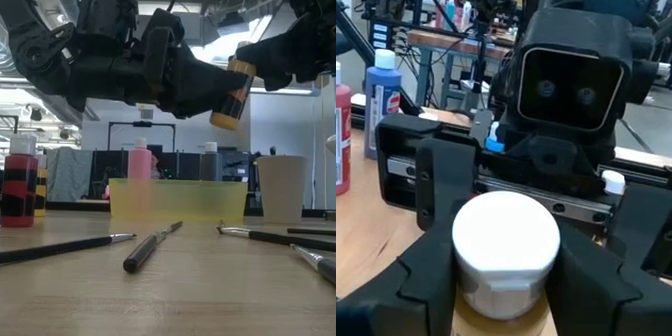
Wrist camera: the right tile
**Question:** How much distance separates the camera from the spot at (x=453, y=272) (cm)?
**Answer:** Estimated at 8.4 cm.

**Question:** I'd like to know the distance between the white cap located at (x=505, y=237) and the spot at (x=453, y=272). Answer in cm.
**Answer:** Approximately 1.6 cm.

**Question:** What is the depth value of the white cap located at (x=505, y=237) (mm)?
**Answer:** The depth is 87 mm.

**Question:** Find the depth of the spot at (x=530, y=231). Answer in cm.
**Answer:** 8.9 cm or so.

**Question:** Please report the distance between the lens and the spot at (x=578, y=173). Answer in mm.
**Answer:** The spot at (x=578, y=173) sits about 172 mm away.

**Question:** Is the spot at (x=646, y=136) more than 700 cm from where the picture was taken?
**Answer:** Nope

